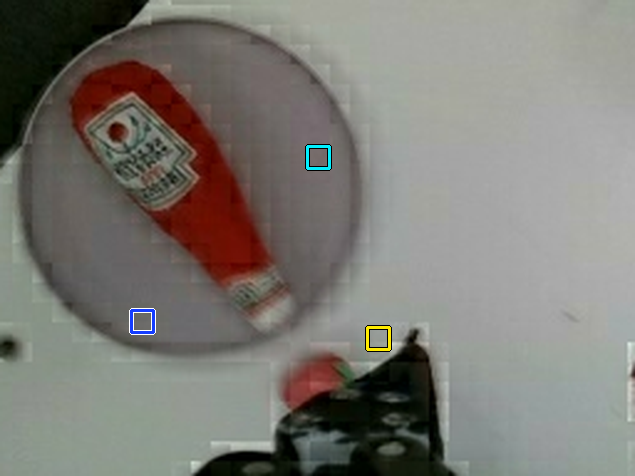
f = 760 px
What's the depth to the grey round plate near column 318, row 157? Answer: 45.4 cm
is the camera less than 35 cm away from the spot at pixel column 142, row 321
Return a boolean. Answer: false
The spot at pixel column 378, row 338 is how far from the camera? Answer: 45.0 cm
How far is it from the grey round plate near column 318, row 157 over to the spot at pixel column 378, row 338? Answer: 11.3 cm
